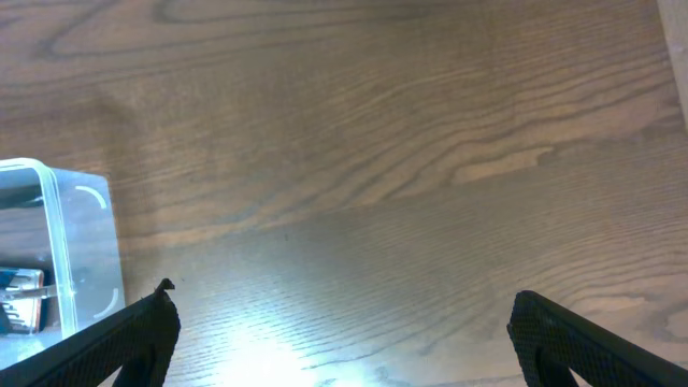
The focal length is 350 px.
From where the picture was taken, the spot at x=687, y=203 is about 15.4 inches away.
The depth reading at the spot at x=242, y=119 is 15.3 inches.
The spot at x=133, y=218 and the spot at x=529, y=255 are 17.5 inches apart.
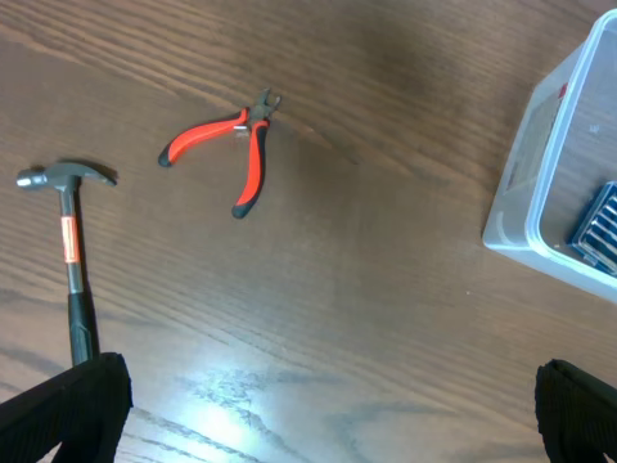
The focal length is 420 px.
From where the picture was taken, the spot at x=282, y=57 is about 14.3 inches away.
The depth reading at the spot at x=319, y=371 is 13.3 inches.
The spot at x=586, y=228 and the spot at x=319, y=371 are 10.1 inches apart.
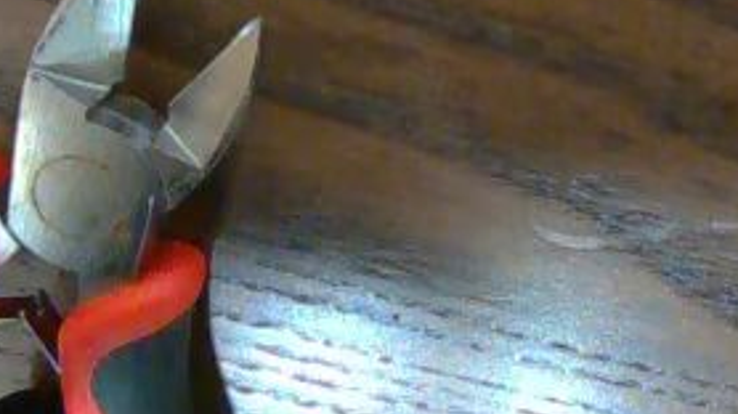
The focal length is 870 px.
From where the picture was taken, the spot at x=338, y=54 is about 3.1 inches away.
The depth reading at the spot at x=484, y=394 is 3.8 inches.
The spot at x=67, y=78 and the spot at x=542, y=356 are 2.1 inches apart.
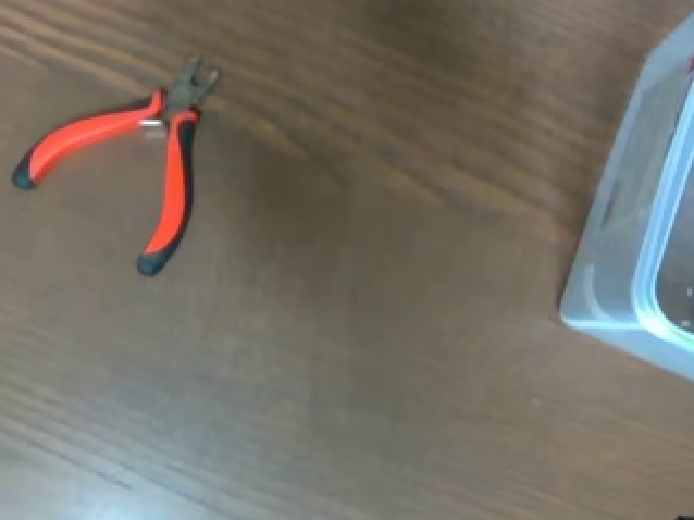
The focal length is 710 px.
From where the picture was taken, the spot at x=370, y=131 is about 14.5 inches away.
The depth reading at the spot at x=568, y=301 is 14.1 inches.
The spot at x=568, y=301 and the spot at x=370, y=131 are 5.2 inches apart.
